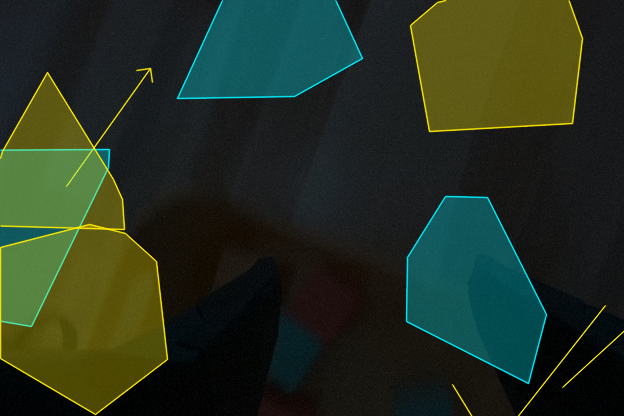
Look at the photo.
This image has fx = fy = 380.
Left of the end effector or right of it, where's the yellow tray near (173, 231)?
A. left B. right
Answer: A.
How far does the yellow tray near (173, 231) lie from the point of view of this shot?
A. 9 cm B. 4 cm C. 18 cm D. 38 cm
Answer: C.
